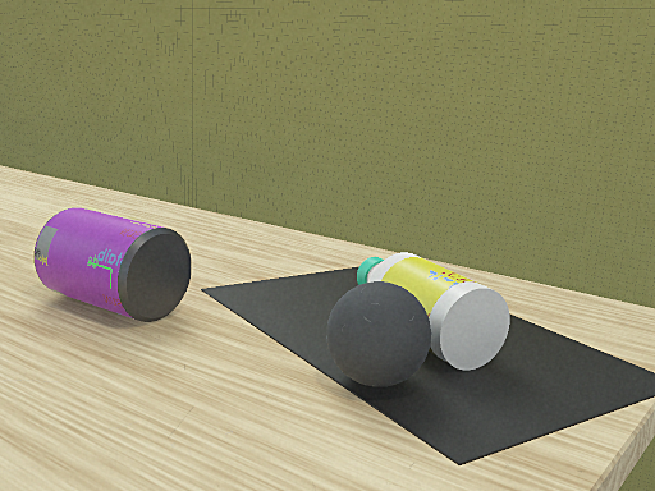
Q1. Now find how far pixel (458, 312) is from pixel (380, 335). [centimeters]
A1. 7 cm.

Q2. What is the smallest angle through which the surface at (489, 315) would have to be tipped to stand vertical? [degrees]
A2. 0°.

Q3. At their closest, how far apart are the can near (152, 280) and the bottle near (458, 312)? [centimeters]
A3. 13 cm.

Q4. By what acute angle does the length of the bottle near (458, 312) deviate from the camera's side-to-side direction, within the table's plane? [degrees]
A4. 63°.

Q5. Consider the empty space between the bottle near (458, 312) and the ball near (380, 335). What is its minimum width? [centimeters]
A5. 1 cm.

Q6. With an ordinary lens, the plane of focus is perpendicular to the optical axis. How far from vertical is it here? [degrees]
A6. 14°.

